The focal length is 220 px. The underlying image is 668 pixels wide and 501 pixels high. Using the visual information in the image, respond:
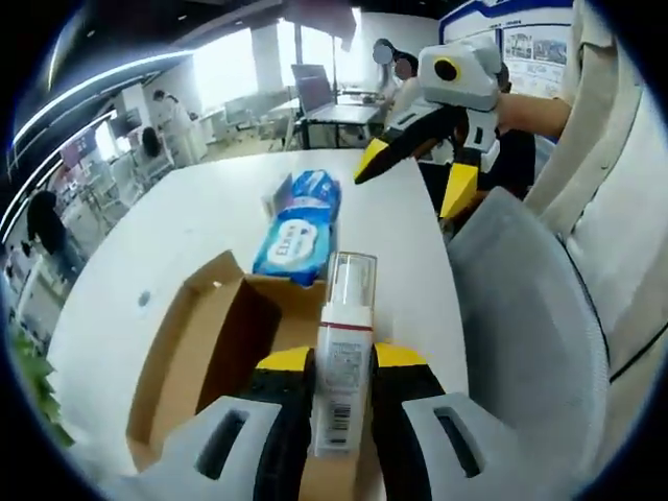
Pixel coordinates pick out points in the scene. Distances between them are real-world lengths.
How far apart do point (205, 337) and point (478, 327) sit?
1.242ft

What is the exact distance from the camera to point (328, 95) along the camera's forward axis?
2.936ft

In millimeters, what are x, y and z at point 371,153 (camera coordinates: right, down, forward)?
(26, -86, 186)

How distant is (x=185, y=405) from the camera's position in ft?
0.462

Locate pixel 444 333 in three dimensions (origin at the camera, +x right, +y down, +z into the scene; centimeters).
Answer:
(14.5, 12.1, 27.3)

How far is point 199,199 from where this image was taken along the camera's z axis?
581mm

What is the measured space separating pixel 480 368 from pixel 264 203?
49.6 cm

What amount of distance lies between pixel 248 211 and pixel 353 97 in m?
1.653

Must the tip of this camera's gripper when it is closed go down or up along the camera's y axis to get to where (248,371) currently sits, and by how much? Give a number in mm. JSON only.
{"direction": "down", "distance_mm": 103}

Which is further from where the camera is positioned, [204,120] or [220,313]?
[204,120]

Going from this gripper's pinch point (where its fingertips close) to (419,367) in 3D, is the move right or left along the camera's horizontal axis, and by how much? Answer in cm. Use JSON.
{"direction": "right", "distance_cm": 3.4}

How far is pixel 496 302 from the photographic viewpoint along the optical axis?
0.874 feet

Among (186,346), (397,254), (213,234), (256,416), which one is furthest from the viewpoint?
(213,234)

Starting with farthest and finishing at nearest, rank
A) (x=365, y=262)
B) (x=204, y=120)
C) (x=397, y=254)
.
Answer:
(x=204, y=120) > (x=397, y=254) > (x=365, y=262)

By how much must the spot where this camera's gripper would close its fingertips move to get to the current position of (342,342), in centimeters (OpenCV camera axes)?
(0.3, -0.4, -2.2)

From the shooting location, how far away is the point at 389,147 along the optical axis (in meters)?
0.182

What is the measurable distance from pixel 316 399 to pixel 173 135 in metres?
3.814

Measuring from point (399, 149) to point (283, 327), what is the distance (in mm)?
269

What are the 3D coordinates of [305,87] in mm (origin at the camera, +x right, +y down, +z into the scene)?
(-148, -651, 710)

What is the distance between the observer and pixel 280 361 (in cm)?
8.9

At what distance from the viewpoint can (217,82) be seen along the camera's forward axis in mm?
3236

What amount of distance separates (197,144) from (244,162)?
339.7 cm

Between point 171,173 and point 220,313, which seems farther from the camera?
point 171,173

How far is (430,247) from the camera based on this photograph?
1.287 feet

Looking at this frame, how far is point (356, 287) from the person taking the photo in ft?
0.379

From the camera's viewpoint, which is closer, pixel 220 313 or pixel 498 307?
pixel 220 313

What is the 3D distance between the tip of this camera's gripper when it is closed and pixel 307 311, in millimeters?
172
